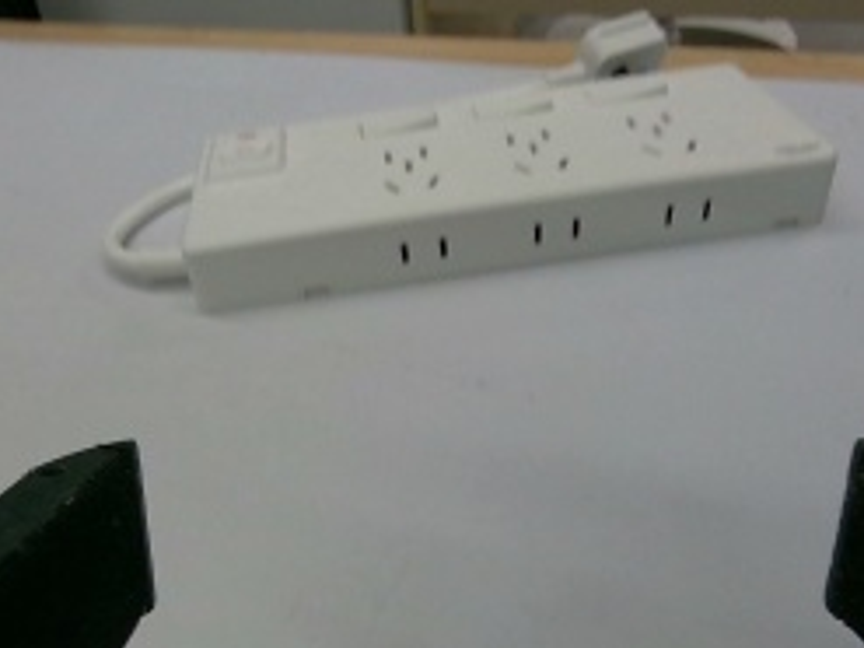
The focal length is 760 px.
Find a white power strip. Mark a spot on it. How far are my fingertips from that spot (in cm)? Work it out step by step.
Where the fingertips would meet: at (478, 464), depth ≈ 11.2 cm
White power strip: at (561, 169), depth ≈ 25.2 cm
Ahead = object depth - fingertip depth = 25.2 - 11.2 = 14.0 cm
Right of the fingertips ≈ 3.9 cm
Down from the fingertips ≈ -8.9 cm
Straight-line distance = √(ahead² + right² + down²) = √(14.0² + 3.9² + (-8.9)²) = 17.0 cm
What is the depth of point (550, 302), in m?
0.239
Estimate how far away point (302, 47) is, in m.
0.507
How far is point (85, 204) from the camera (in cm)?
32.1
